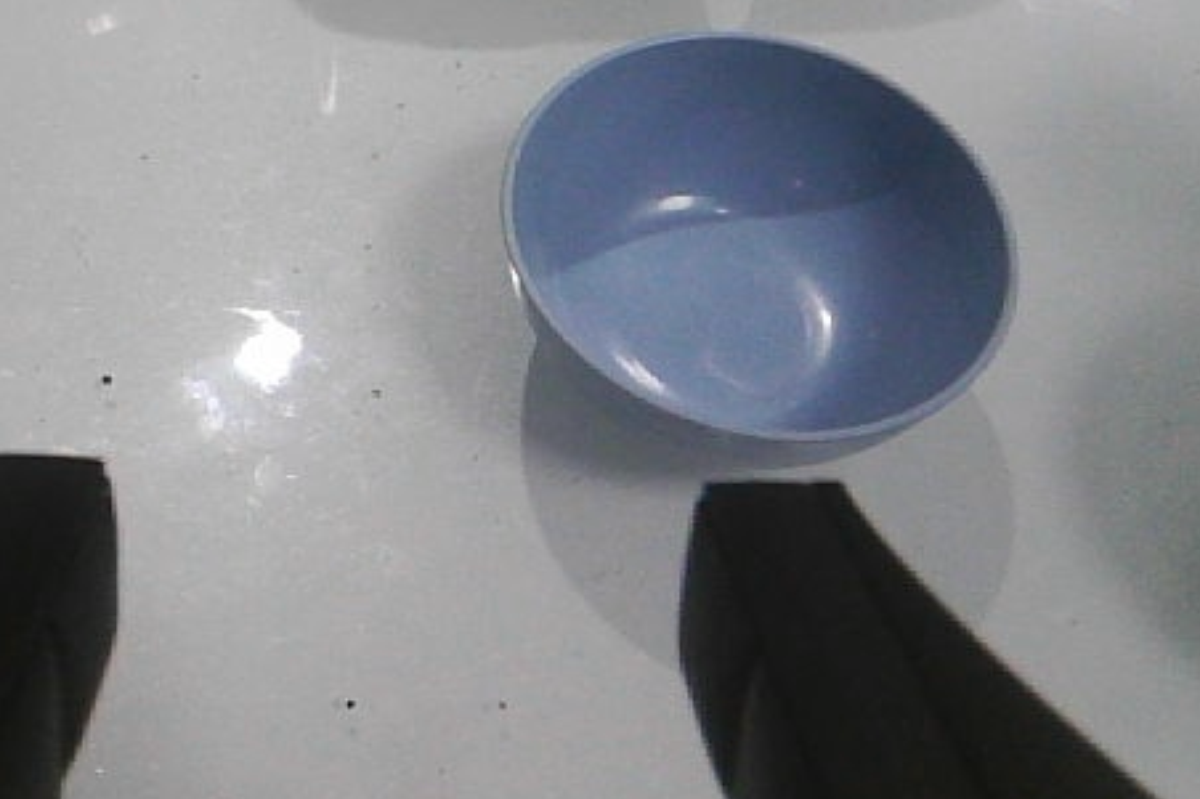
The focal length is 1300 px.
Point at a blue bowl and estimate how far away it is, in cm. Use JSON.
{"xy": [752, 234], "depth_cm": 40.4}
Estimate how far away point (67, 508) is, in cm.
10.5
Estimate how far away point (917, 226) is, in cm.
37.4
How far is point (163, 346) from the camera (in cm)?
38.2
